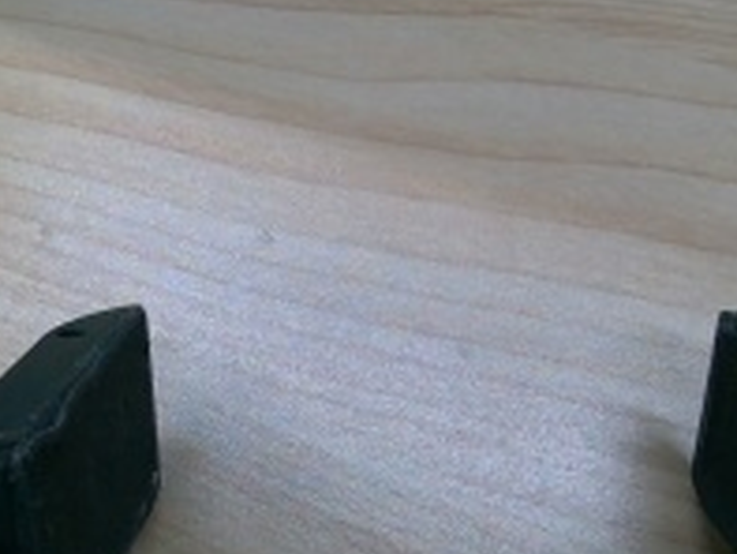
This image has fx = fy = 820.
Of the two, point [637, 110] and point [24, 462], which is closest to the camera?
point [24, 462]

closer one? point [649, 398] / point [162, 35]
point [649, 398]

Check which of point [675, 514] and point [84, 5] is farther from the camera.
point [84, 5]

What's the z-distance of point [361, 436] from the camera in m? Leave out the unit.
0.108

